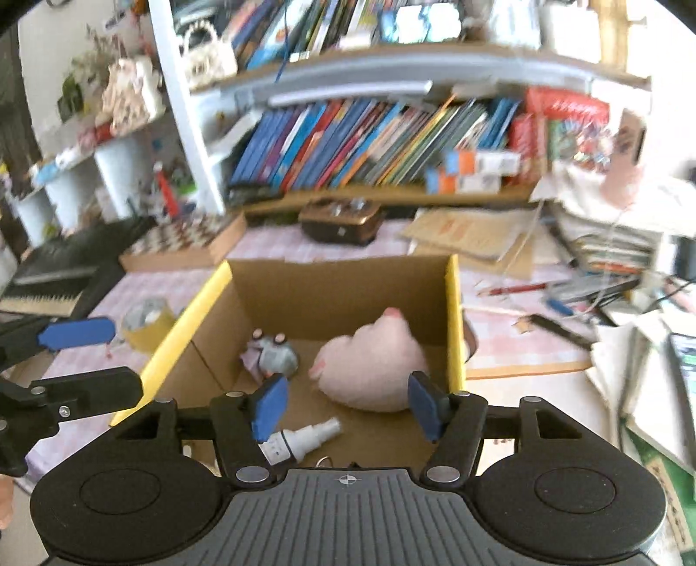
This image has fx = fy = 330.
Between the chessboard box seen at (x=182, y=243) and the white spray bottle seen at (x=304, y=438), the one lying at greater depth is the chessboard box.
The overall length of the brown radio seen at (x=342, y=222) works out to 14cm.
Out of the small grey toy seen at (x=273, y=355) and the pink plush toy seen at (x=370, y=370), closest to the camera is the pink plush toy.
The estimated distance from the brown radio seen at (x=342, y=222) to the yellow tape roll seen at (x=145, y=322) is 35cm.
